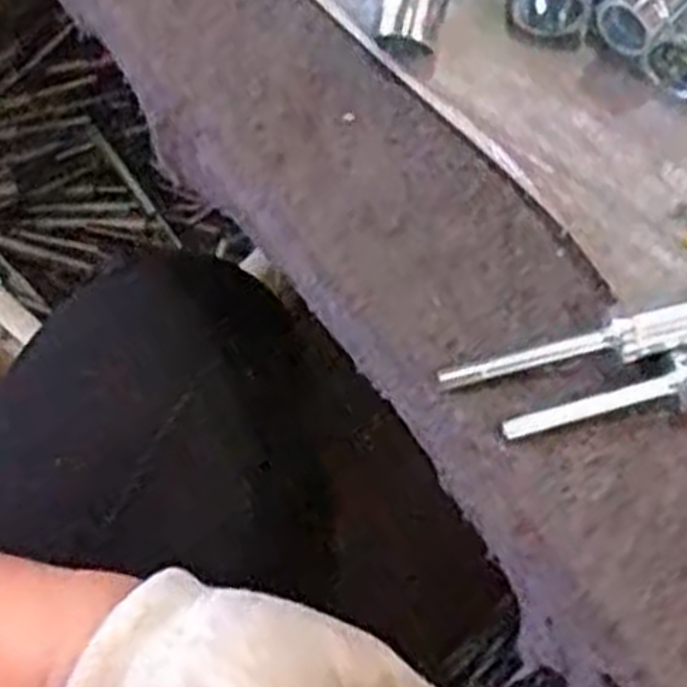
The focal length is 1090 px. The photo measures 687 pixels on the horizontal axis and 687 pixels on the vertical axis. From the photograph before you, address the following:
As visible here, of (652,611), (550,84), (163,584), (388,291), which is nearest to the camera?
(163,584)

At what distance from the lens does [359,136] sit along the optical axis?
0.393 meters

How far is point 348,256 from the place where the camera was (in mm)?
376

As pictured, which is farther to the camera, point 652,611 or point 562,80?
point 562,80

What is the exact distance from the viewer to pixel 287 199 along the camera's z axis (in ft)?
1.256

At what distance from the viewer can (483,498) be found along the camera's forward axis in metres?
0.348

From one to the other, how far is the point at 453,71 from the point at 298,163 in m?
0.071

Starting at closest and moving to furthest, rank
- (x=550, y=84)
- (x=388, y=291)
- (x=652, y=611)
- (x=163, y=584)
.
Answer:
(x=163, y=584) < (x=652, y=611) < (x=388, y=291) < (x=550, y=84)

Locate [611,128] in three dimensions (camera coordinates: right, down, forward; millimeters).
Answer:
(99, -80, 401)

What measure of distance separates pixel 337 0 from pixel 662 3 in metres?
0.121

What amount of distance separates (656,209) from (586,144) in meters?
0.035

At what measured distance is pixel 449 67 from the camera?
405 millimetres

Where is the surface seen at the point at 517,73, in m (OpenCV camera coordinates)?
(0.066, -0.102, 0.409)

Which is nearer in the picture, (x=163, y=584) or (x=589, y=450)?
(x=163, y=584)

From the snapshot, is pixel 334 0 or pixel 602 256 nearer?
pixel 602 256

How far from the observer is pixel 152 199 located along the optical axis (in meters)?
0.853

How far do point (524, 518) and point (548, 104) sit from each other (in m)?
0.158

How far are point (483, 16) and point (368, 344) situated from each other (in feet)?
0.476

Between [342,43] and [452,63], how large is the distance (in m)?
0.042

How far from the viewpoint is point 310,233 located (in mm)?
378

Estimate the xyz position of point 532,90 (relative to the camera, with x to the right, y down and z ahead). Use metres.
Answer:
(0.071, -0.095, 0.407)

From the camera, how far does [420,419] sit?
1.171ft

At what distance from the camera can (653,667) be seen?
324 mm
